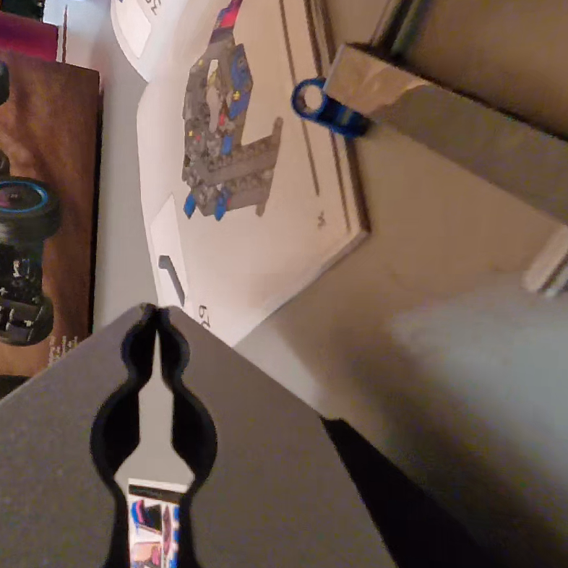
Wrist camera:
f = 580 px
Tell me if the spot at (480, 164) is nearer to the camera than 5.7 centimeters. No.
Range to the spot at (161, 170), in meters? It's roughly 0.217 meters from the lens.
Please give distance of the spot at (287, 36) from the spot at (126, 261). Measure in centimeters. Around 14.7 centimeters.
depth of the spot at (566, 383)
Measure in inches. Roughly 3.3 inches.
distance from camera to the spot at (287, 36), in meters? Depth: 0.160 meters.
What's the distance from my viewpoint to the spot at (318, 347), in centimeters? Depth: 13.3 centimeters.
